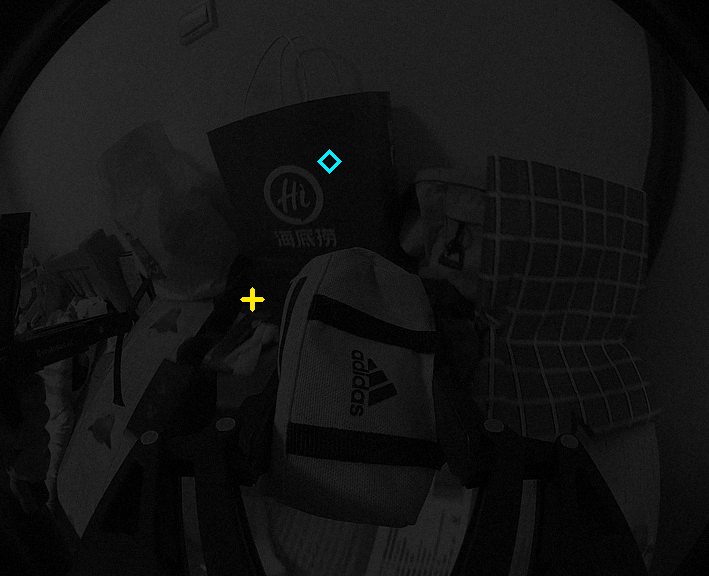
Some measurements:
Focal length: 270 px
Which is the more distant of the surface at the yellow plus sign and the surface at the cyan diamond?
The surface at the yellow plus sign.
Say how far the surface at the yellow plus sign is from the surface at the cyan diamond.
24.9 centimeters.
